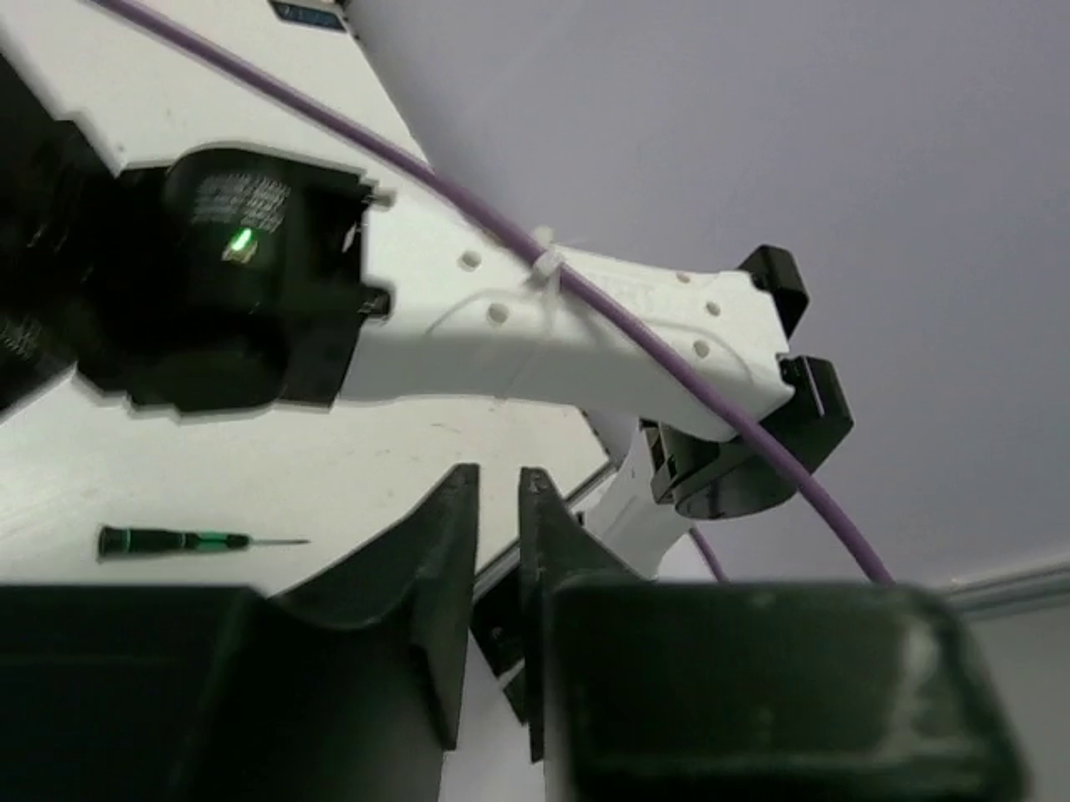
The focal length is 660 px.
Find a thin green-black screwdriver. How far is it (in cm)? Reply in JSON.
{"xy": [117, 542], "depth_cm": 42.3}
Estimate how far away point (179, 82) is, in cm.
63.0
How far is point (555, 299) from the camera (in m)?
0.240
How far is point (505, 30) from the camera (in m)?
0.809
